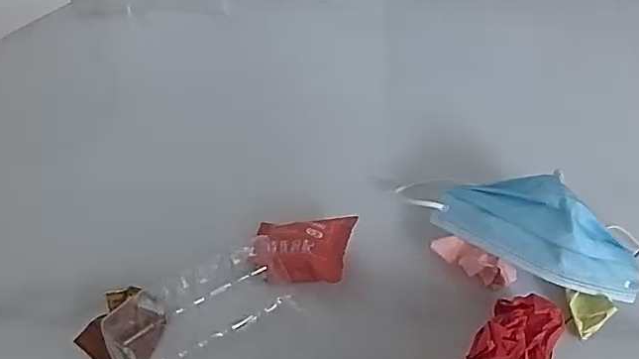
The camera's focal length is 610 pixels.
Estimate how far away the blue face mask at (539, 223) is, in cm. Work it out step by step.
True size ≈ 6.7 cm
Edges: (516, 269), (563, 179)
Size in the image = sqrt((563 - 516)^2 + (269 - 179)^2) = 102 px
Distance = focal length * true size / size in the image = 610 * 6.7 / 102 = 40.1 cm
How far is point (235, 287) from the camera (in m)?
0.429
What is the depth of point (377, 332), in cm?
40.2
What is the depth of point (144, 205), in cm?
47.7
